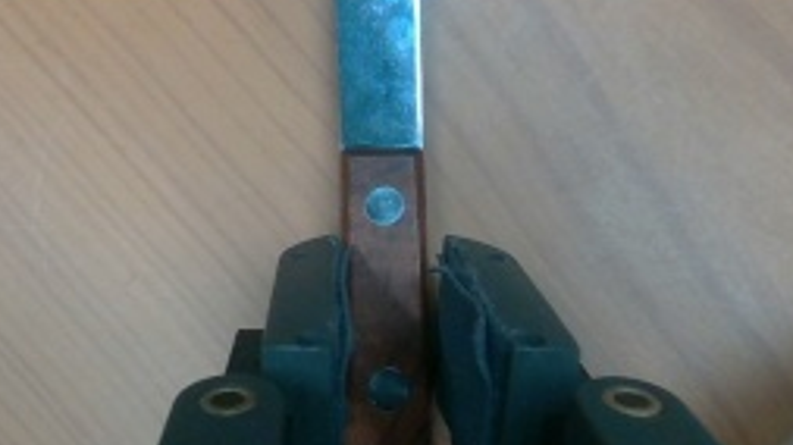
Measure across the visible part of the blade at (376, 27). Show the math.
Physical size ≈ 1.1 cm
Edges: (340, 28), (418, 26)
Apparent size = √((418 − 340)² + (28 − 26)²) = 78 px
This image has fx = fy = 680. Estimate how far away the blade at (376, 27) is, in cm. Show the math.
Distance = focal length × physical size / apparent size = 680 × 1.1 / 78 = 9.6 cm
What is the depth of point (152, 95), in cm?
11.7
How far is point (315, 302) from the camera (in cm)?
8.1
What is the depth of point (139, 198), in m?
0.116
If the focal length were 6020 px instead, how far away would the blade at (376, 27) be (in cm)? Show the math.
Distance = focal length × physical size / apparent size = 6020 × 1.1 / 78 = 84.9 cm
